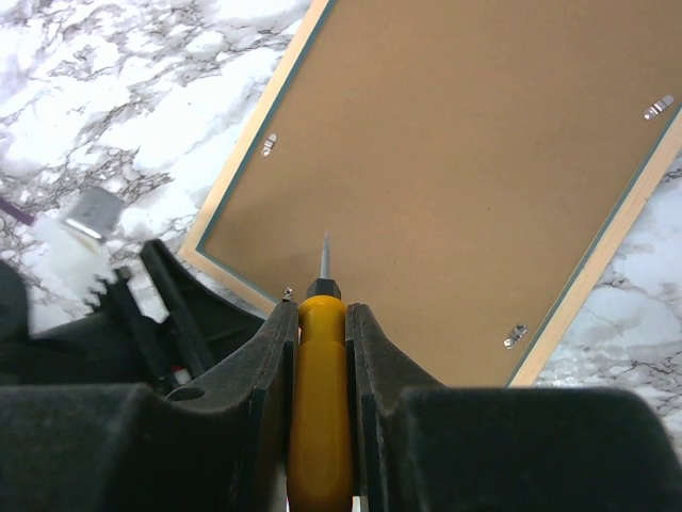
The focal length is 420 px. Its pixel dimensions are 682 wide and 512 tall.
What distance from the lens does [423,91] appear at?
37.6 centimetres

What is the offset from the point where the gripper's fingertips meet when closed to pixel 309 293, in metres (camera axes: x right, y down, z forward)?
(-0.007, -0.006, 0.008)

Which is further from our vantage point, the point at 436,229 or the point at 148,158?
the point at 148,158

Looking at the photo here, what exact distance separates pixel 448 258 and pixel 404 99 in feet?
0.492

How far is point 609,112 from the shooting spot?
339 millimetres

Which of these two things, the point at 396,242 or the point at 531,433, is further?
the point at 396,242

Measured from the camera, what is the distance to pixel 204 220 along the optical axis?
0.429 meters

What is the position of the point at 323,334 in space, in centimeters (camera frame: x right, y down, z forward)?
(-0.6, 2.2, 12.2)

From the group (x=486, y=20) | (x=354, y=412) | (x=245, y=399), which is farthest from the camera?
(x=486, y=20)

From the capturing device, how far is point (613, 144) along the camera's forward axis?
33.7cm

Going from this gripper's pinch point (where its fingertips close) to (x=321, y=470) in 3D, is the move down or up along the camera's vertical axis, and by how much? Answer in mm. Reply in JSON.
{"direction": "down", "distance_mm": 24}

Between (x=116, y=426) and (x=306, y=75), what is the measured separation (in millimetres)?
419

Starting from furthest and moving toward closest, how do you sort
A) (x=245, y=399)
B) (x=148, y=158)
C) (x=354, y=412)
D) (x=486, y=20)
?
(x=148, y=158) > (x=486, y=20) > (x=354, y=412) > (x=245, y=399)

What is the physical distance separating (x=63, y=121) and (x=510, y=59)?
19.14 inches

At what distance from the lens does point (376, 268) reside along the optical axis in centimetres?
37.7

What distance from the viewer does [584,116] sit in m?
0.343

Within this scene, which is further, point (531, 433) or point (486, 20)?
point (486, 20)

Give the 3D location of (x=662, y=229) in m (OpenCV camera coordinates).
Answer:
(0.255, -0.023, 0.331)

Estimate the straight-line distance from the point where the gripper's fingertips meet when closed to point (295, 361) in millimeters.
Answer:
37

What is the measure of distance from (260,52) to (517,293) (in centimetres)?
34.0

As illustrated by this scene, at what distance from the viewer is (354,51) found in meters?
0.395

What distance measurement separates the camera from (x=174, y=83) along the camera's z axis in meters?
0.447

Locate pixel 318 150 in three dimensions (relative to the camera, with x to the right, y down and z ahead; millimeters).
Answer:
(-25, -103, 401)

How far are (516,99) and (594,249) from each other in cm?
14.1

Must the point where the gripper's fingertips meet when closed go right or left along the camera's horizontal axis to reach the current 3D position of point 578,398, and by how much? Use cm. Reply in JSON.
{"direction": "right", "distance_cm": 2.5}

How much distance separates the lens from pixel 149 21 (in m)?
0.458

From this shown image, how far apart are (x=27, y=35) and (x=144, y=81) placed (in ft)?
0.599
